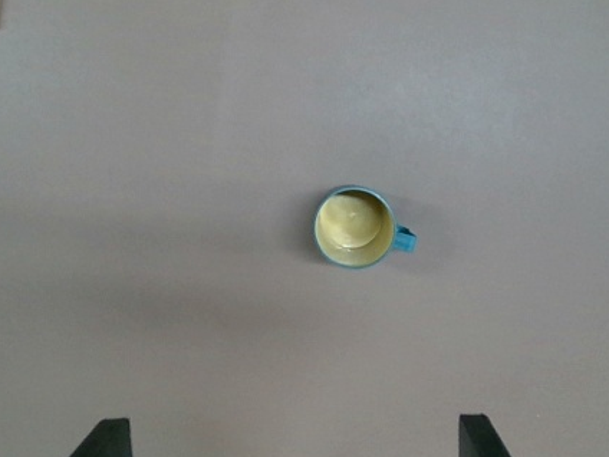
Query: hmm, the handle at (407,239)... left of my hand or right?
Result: right
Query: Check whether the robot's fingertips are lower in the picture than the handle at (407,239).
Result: yes
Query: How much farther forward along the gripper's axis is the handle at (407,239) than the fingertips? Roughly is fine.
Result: 437 mm
